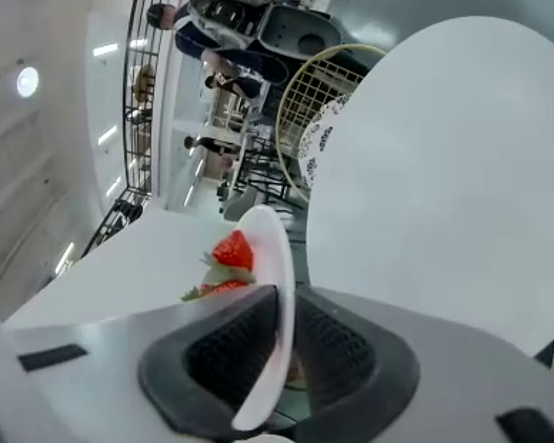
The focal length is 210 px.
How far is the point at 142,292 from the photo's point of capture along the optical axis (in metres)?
2.520

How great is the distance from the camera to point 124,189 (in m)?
5.315

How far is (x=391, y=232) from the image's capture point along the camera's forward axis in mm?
257

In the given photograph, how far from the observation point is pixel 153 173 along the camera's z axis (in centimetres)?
482.8

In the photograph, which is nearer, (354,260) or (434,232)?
(434,232)

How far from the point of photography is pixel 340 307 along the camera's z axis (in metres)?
0.088

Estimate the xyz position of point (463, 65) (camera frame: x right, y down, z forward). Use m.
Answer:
(0.218, -0.172, 0.158)

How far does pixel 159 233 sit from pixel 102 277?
1116 millimetres

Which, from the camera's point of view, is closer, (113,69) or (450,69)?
(450,69)

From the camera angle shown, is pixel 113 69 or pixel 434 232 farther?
pixel 113 69

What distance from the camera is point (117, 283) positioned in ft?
8.162

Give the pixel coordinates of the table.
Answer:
(459, 182)

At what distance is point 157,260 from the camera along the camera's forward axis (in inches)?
115.31

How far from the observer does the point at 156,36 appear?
291.5 centimetres

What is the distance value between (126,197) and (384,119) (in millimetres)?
6822

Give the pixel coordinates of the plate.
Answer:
[281, 317]

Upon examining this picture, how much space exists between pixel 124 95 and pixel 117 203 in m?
2.934

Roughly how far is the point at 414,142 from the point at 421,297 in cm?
18.9

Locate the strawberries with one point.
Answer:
[233,252]

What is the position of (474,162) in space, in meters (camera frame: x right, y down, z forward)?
(0.191, -0.050, 0.157)
